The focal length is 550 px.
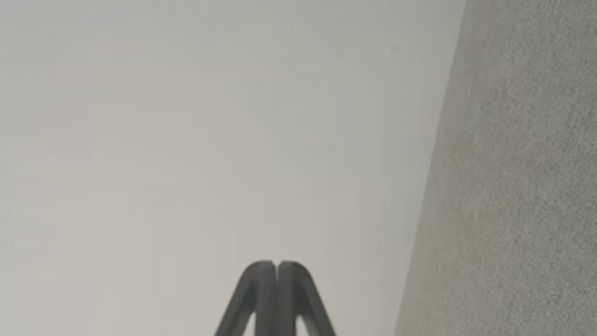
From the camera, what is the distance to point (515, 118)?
0.275 m

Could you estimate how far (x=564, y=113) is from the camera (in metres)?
0.231

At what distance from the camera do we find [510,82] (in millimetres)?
283

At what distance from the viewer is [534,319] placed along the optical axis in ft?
0.817

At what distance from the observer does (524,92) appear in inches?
10.49

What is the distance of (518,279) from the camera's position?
0.266 metres

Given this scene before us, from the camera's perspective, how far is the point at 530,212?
10.10 inches
